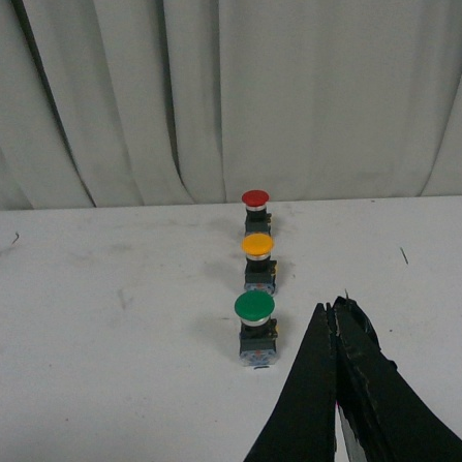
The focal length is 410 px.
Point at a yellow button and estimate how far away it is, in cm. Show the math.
Pixel: (256, 244)
Endpoints: (241, 244), (273, 244)
Size in pixels = 273 - 241 = 32 px
True size ≈ 3.7 cm
Depth = focal length · true size / size in pixels = 410 · 3.7 / 32 = 47.4 cm
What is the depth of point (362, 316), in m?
0.115
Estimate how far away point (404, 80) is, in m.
0.567
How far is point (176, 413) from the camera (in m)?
0.380
